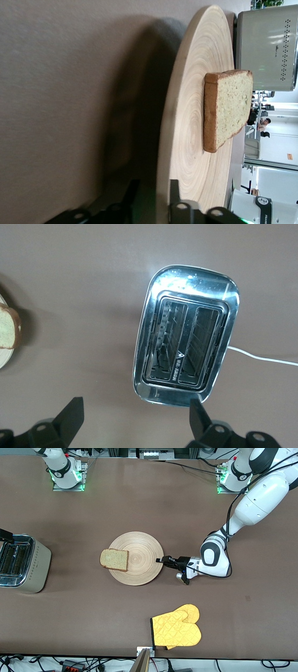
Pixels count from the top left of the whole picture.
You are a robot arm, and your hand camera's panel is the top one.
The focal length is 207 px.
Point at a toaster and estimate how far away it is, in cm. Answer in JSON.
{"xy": [267, 47], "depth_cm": 58.4}
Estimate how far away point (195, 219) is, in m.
0.112
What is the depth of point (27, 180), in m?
0.088
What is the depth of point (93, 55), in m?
0.117
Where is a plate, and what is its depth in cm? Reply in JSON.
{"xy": [193, 117], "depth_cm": 23.6}
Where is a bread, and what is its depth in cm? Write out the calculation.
Position in the image: (228, 108)
Endpoints: (226, 140), (228, 70)
Size in pixels = sqrt((228 - 226)**2 + (140 - 70)**2) = 70 px
True size ~ 10.3 cm
Depth = focal length * true size / size in pixels = 207 * 10.3 / 70 = 30.5 cm
